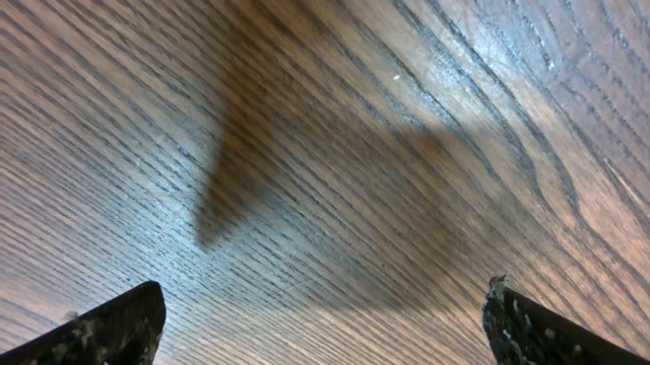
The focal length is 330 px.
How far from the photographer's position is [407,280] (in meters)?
0.12

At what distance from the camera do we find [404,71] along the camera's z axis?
84 millimetres

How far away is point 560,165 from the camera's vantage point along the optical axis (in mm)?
95

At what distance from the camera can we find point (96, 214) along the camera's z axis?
10.6 centimetres

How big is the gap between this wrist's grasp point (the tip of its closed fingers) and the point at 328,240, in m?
0.02

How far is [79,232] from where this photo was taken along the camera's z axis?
0.358ft

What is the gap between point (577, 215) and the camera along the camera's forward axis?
102 mm

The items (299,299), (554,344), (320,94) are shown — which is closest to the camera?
(554,344)

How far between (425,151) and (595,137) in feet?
0.15

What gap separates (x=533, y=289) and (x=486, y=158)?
0.06 metres

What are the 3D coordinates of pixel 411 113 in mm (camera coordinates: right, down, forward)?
(23, -19, 89)

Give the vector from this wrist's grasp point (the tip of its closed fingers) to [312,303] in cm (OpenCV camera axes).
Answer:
(-0.4, 1.0, 2.5)

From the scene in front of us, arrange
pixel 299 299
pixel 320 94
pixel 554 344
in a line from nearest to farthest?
pixel 554 344, pixel 320 94, pixel 299 299

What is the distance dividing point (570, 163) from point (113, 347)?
0.422ft

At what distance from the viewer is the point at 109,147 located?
0.10m

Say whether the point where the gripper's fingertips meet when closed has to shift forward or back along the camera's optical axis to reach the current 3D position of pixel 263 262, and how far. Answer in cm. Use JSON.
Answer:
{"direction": "forward", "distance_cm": 1.7}

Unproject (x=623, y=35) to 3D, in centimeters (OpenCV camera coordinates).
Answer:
(7.2, -3.6, 7.9)

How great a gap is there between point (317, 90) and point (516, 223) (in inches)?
2.94

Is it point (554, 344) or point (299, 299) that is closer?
point (554, 344)

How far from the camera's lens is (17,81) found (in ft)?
0.29

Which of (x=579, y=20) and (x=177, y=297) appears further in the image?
(x=177, y=297)

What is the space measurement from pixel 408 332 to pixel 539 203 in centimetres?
6.7

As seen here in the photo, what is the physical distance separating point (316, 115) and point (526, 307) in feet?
0.23

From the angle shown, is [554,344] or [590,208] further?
[590,208]

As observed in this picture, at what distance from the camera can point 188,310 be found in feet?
0.41

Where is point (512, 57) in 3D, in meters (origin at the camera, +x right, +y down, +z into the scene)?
(0.047, -0.032, 0.082)

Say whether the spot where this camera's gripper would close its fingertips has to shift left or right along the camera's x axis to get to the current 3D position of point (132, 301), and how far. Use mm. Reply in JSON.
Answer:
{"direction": "left", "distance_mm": 47}
